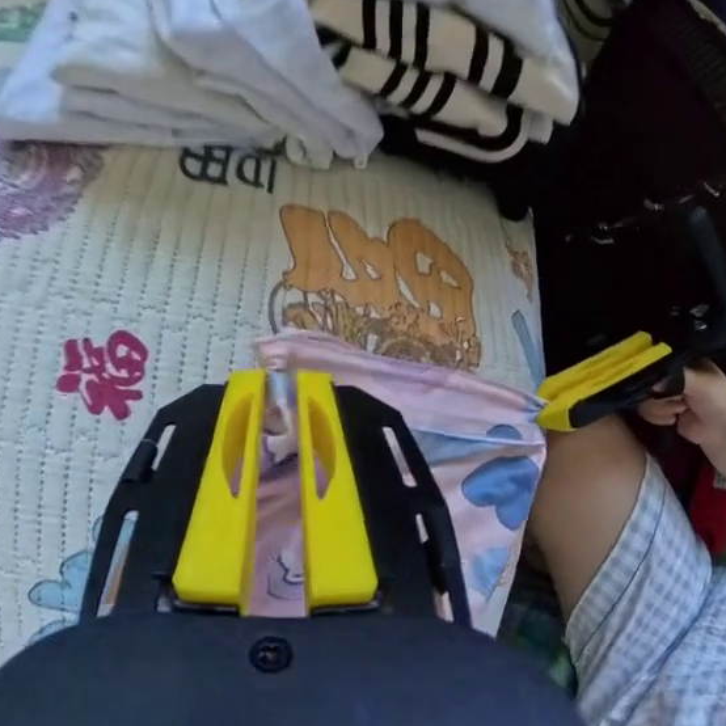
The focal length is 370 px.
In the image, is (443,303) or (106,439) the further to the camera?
(443,303)

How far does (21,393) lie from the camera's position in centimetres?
12.6

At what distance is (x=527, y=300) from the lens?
307 millimetres

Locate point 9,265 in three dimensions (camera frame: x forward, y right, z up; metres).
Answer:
(0.132, -0.184, 0.055)

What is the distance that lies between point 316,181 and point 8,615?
0.318 meters

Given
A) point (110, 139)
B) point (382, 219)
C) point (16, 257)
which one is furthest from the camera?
point (382, 219)

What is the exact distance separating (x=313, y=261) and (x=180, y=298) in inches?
3.26

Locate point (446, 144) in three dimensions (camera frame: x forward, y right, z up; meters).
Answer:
(0.234, 0.064, 0.151)

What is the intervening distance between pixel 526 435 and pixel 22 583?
1.008 feet

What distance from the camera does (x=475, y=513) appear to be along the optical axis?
0.225m

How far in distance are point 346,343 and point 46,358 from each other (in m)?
0.162

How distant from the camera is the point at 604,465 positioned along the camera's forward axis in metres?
0.281

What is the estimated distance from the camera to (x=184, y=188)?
7.44 inches

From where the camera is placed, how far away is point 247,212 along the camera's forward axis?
20.4cm

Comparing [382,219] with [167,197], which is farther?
[382,219]

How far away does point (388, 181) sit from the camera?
26.5 cm

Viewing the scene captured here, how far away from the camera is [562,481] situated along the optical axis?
0.292 meters

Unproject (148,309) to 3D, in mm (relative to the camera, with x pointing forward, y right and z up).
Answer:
(165, -108, 28)

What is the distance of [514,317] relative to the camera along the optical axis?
0.956 ft

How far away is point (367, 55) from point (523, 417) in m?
0.249

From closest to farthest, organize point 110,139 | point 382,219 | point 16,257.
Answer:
point 16,257, point 110,139, point 382,219

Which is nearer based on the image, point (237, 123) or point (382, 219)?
point (237, 123)
